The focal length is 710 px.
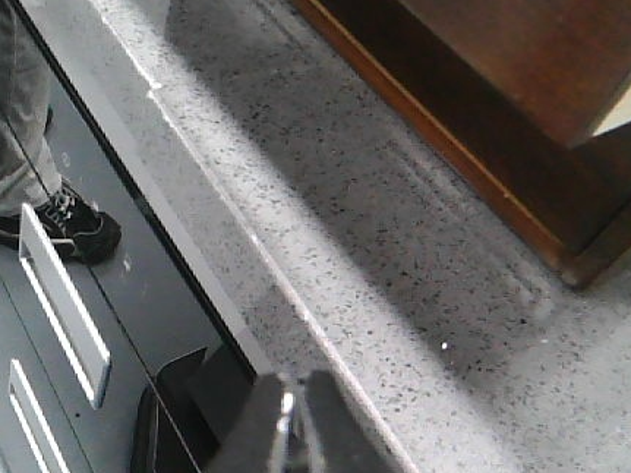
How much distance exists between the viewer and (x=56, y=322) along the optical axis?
612 mm

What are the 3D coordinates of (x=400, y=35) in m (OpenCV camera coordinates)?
(0.043, -0.103, 0.368)

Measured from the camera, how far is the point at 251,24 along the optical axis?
0.396 m

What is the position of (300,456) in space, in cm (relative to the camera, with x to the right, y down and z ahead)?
(-0.2, 3.0, 10.0)

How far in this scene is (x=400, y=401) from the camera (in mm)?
260

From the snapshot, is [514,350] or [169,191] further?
[169,191]

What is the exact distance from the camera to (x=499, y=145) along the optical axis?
341 mm

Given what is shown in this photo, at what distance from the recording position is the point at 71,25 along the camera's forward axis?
38.4 centimetres

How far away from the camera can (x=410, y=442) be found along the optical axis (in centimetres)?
25.0

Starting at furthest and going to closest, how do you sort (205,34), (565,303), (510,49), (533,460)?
(205,34) → (565,303) → (533,460) → (510,49)

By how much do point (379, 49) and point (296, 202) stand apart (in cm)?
11.6

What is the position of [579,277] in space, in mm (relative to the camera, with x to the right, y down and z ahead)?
(118, 18, 327)

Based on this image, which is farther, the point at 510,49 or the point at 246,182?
the point at 246,182

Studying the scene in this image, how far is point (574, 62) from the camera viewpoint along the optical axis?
18.6 cm

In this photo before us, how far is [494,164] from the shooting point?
1.136 ft

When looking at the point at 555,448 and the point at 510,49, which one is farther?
the point at 555,448

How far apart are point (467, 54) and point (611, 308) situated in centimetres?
17.7

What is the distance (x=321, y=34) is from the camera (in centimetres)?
40.8

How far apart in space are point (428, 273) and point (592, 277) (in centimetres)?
7.5

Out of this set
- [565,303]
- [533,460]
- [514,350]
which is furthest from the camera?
[565,303]

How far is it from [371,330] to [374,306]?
1.2 cm

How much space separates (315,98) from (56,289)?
32.2 centimetres

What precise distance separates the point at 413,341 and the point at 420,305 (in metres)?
0.020
